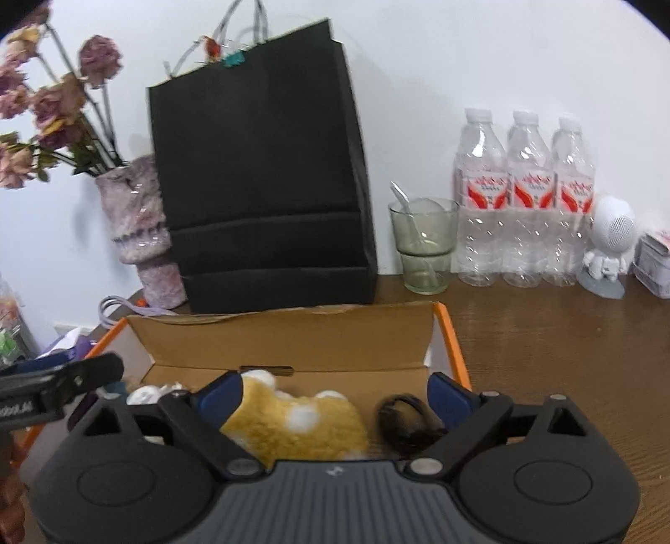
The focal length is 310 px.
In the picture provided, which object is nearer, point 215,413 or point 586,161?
point 215,413

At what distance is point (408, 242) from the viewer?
35.5cm

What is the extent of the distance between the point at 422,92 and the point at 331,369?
34.3 centimetres

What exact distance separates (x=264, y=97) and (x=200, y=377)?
0.988 ft

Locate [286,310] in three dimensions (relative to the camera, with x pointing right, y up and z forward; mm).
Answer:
(-42, -7, 256)

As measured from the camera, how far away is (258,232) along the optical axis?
1.117 ft

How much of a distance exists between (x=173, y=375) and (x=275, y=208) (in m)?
0.218

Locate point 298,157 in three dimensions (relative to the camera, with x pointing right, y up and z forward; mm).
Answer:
(-38, 144, 285)

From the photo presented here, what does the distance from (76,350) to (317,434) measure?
11.29 inches

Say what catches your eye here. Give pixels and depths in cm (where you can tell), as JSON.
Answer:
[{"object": "wooden table", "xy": [565, 335], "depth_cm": 27.2}, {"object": "yellow plush toy", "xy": [293, 423], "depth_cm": 16.7}, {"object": "spoon", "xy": [399, 194], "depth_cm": 39.1}, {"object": "white figurine", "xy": [607, 247]}, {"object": "coiled black cable", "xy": [402, 423]}]

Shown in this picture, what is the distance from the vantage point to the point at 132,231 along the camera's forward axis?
36.6cm

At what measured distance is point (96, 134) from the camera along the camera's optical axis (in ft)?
0.963

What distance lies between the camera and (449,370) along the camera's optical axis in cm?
19.0

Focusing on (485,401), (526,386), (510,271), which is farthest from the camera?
(510,271)

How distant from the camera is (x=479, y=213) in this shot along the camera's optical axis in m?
0.330

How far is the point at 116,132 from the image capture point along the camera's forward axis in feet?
1.330

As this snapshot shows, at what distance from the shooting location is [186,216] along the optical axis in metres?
0.346

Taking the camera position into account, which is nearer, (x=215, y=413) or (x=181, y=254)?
(x=215, y=413)
